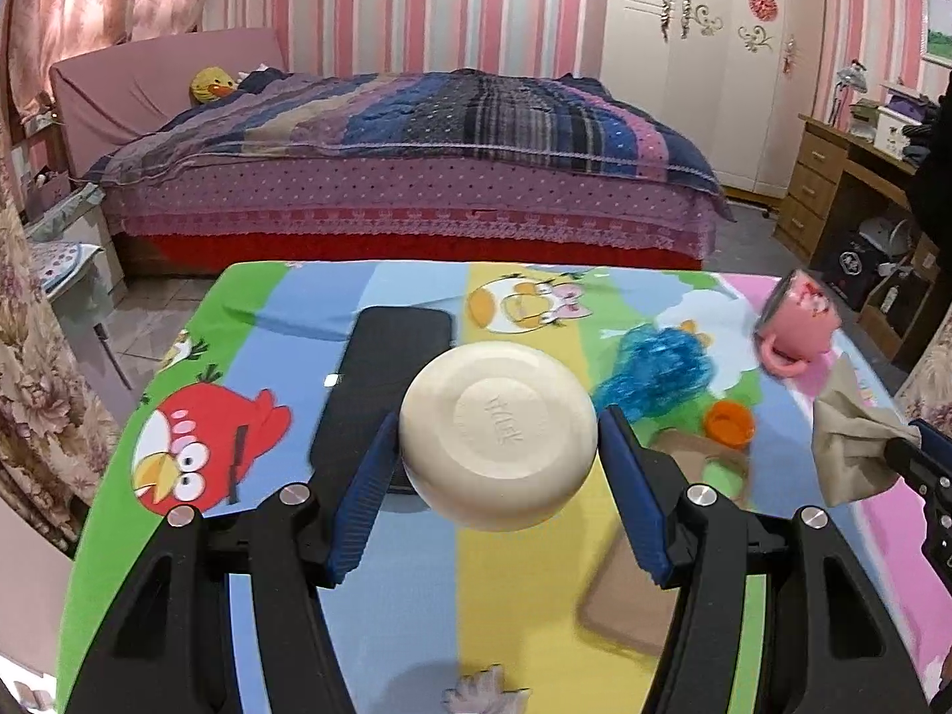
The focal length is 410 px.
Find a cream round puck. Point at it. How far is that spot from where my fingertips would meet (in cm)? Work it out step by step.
Where the fingertips would meet: at (495, 421), depth ≈ 13.1 cm
Cream round puck: at (497, 433), depth ≈ 10.4 cm
Ahead = object depth - fingertip depth = 10.4 - 13.1 = -2.7 cm
Right of the fingertips ≈ 0.1 cm
Down from the fingertips ≈ -0.4 cm
Straight-line distance = sqrt(ahead^2 + right^2 + down^2) = sqrt((-2.7)^2 + 0.1^2 + (-0.4)^2) = 2.7 cm
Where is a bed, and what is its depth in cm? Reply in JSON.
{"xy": [397, 158], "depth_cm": 94.5}
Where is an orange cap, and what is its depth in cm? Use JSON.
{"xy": [729, 423], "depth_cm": 25.6}
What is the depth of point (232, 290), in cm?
35.5
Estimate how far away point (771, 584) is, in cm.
5.4
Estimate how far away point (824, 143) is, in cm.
142.7
